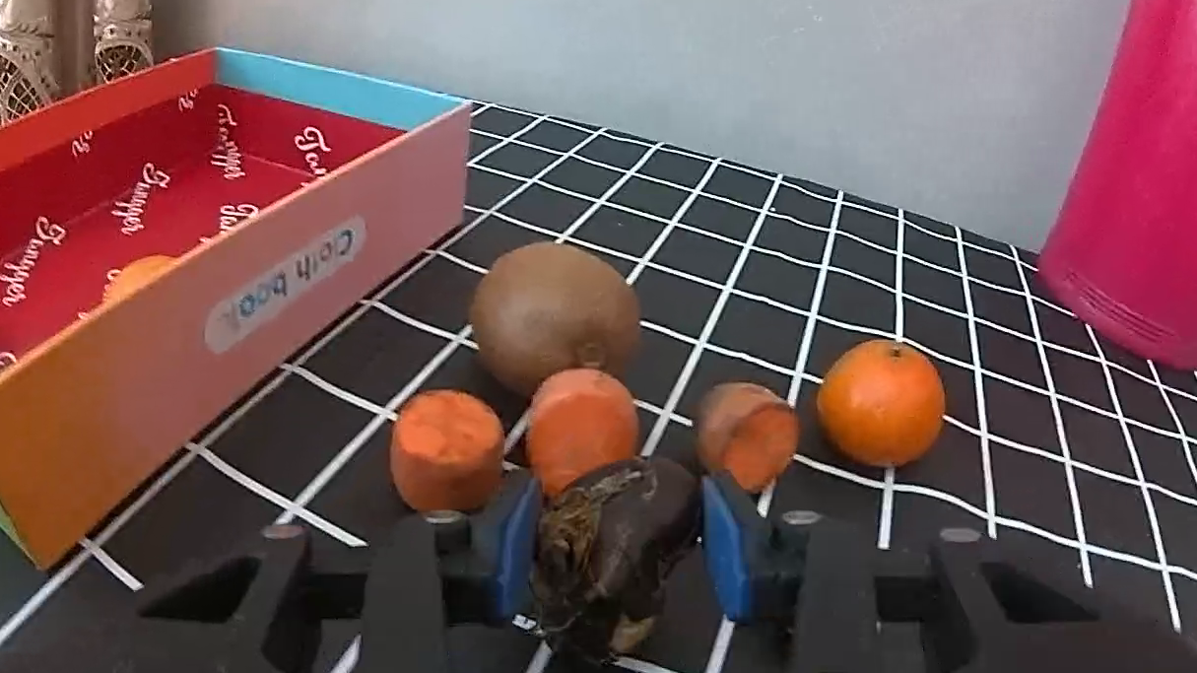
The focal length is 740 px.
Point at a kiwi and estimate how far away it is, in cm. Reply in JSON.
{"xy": [555, 315], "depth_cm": 21.0}
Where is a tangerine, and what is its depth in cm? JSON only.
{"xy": [881, 401], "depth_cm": 21.5}
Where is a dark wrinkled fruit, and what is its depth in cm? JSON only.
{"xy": [613, 554], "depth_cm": 11.7}
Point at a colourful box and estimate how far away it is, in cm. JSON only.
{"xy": [97, 370], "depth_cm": 14.5}
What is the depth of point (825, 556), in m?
0.082
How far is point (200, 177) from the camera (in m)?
0.323
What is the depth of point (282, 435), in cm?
20.0
